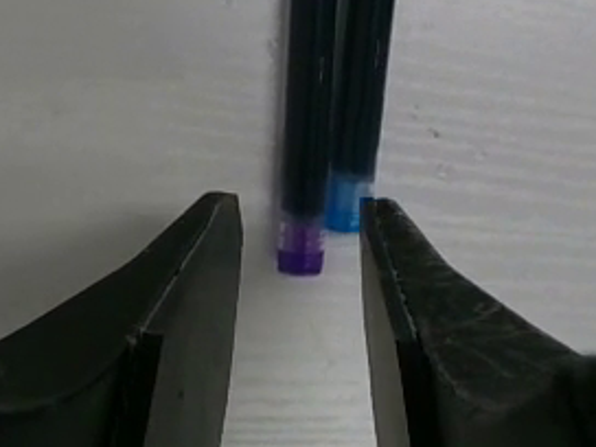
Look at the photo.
Point [386, 274] sits 10.6 centimeters from the camera.
From where the picture was taken, point [362, 345] is about 18.6 centimeters away.
Of point [36, 351] and point [180, 193], the camera is closer to point [36, 351].
